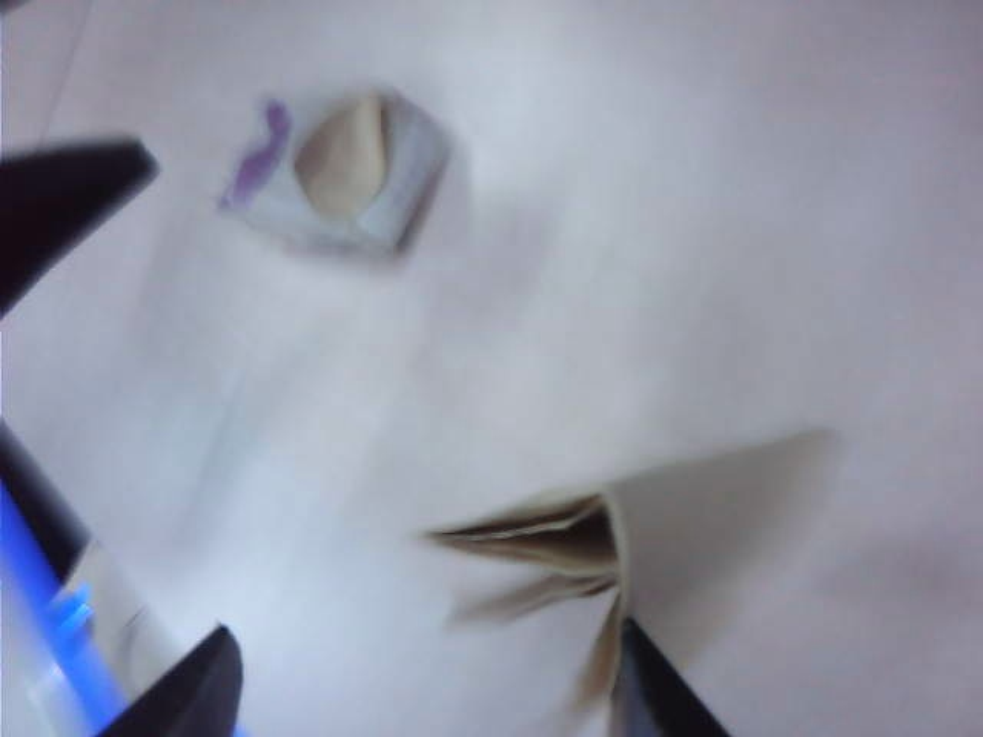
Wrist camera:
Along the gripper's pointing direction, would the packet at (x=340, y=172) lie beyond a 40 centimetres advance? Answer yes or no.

No.

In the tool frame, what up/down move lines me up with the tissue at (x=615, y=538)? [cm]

Down: 5.6 centimetres.

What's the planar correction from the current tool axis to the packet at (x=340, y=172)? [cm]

Left: 5.1 centimetres; up: 1.2 centimetres.

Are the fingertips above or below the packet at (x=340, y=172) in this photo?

Below.

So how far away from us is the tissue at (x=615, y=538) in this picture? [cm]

About 18.8 centimetres.

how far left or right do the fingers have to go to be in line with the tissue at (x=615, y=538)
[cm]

Right: 3.8 centimetres.

